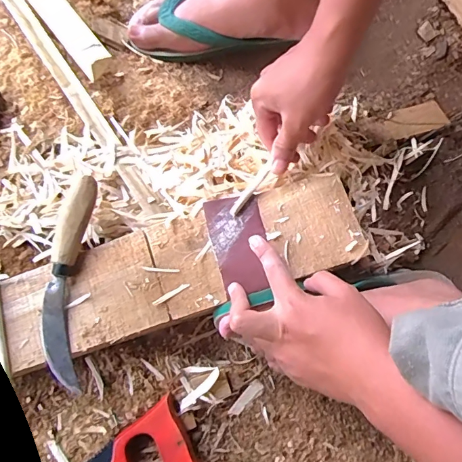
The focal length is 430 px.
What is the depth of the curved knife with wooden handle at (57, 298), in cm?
41.0
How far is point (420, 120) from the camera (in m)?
0.494
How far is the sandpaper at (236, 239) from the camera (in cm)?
42.5
